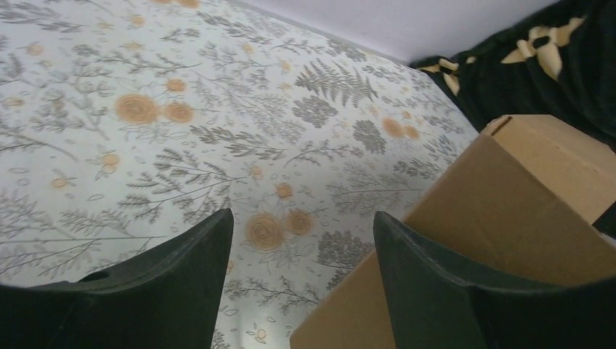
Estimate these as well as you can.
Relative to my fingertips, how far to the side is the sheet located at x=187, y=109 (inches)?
left by 5.3 inches
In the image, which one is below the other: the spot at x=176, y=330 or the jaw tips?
the spot at x=176, y=330
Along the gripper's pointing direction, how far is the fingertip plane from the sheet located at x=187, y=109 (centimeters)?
about 19.9 centimeters
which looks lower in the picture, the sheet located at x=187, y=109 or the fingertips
the fingertips
